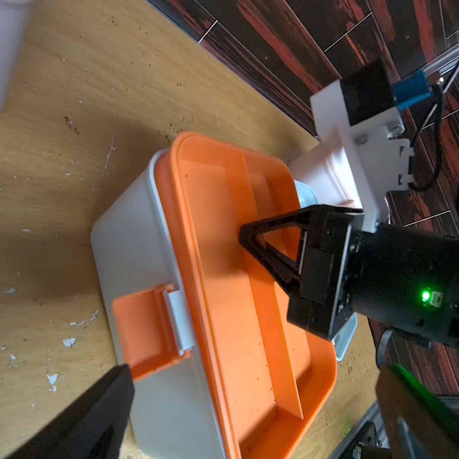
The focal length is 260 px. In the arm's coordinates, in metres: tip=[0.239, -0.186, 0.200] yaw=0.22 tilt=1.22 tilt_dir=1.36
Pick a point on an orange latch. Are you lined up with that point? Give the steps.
Orange latch: at (149, 329)
Going straight down, the gripper lands at: (70, 390)
Offset right in the picture ≈ -0.010 m (measured parallel to the ground, though from here the point appears right of the landing spot)
Offset up in the picture ≈ 0.024 m
Picture right, in the arm's axes = (cos(yaw), sin(yaw)) = (cos(0.22), sin(0.22)) = (0.976, 0.218)
Picture up, in the arm's axes = (-sin(yaw), cos(yaw)) = (-0.218, 0.976)
Move = offset right × picture right + offset up × picture up = -0.010 × (0.976, 0.218) + 0.024 × (-0.218, 0.976) = (-0.015, 0.021) m
Goal = tip + move = (0.239, -0.186) + (-0.015, 0.021) = (0.224, -0.165) m
Distance to move = √((-0.015)² + 0.021²) = 0.026 m
Lined up (within 0.02 m)? 0.026 ≥ 0.02, so no
